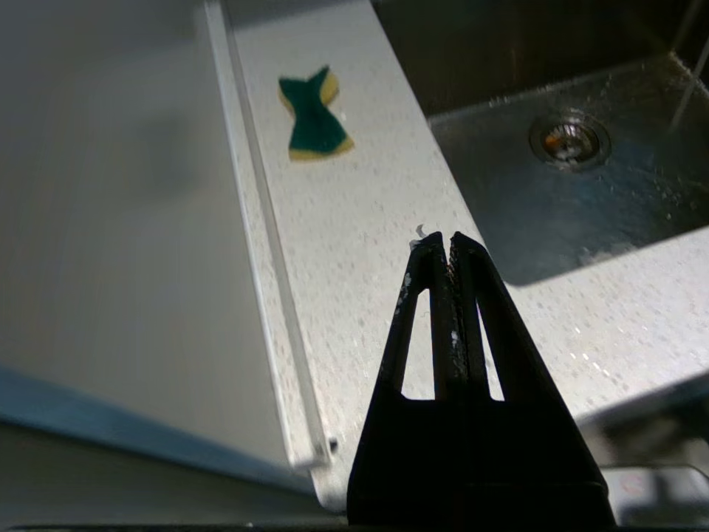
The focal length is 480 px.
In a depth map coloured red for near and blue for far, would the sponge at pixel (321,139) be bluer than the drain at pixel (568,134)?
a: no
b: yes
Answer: a
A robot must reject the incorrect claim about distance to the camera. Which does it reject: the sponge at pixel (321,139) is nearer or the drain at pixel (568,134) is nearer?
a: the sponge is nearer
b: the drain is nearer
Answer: b
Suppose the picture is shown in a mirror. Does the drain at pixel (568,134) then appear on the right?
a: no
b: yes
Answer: a
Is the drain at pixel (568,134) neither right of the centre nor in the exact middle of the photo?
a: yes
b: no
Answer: b
